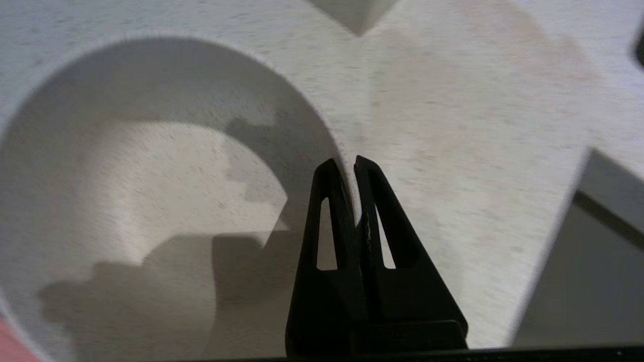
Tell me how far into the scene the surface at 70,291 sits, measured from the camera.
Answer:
12.4 cm.
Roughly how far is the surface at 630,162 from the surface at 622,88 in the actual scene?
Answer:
6.8 cm.
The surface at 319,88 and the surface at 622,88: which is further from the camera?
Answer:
The surface at 622,88.
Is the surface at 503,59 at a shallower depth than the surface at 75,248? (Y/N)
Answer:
N.
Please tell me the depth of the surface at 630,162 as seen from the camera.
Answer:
23.6 cm.
